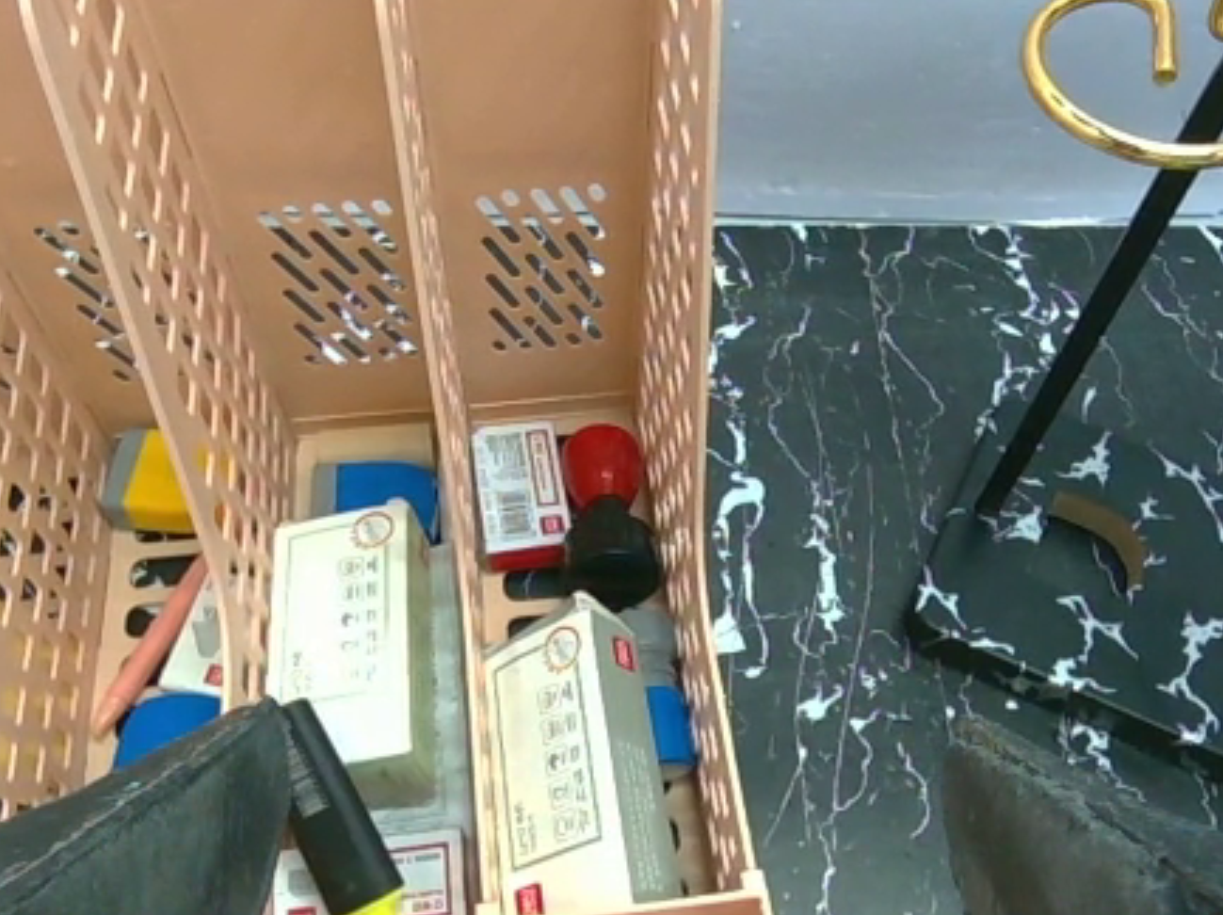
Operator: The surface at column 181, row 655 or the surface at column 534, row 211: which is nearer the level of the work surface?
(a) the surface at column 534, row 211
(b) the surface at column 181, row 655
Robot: (b) the surface at column 181, row 655
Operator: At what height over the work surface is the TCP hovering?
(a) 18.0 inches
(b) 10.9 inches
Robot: (b) 10.9 inches
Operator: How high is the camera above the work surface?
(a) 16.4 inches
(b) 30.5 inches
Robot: (a) 16.4 inches
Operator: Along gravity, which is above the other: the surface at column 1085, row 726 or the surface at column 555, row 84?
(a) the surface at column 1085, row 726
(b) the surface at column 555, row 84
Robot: (b) the surface at column 555, row 84
